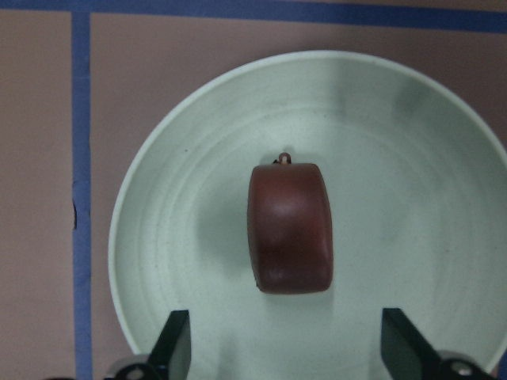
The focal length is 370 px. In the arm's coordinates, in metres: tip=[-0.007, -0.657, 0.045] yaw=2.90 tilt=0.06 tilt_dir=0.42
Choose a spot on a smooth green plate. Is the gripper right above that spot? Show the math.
Smooth green plate: at (413, 165)
Going straight down, the gripper lands at: (281, 286)
Offset right in the image: about 0.066 m
Offset up in the image: about 0.066 m
Image right, in the arm's axes = (cos(yaw), sin(yaw)) = (cos(2.90), sin(2.90)) = (-0.971, 0.239)
Image up, in the arm's axes = (-sin(yaw), cos(yaw)) = (-0.239, -0.971)
Move = offset right * image right + offset up * image up = 0.066 * (-0.971, 0.239) + 0.066 * (-0.239, -0.971) = (-0.080, -0.048) m
Target = tip + move = (-0.007, -0.657) + (-0.080, -0.048) = (-0.087, -0.705) m
Distance to move = sqrt((-0.080)^2 + (-0.048)^2) = 0.093 m
Lined up (within 0.02 m)? 0.093 >= 0.02, so no
